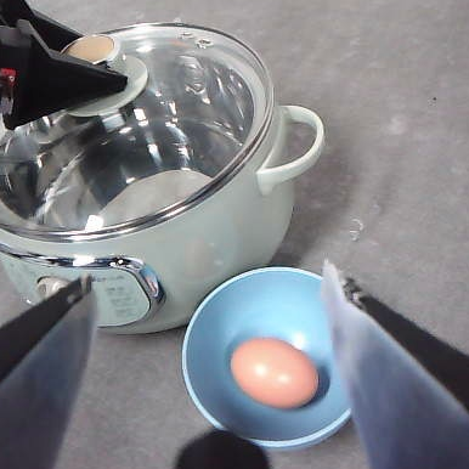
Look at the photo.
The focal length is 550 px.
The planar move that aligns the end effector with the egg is 39 millimeters to the right and 171 millimeters down.
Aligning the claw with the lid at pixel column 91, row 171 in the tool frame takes 113 millimeters to the left and 103 millimeters down.
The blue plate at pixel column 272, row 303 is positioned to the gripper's right.
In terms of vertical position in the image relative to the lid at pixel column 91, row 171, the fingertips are further down.
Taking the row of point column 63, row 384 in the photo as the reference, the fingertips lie above it.
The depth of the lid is 512 millimeters.
